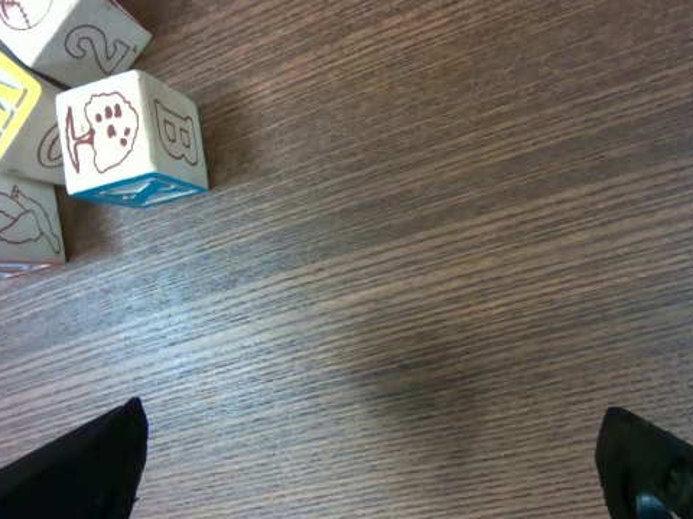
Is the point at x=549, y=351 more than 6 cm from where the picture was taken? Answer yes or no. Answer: Yes.
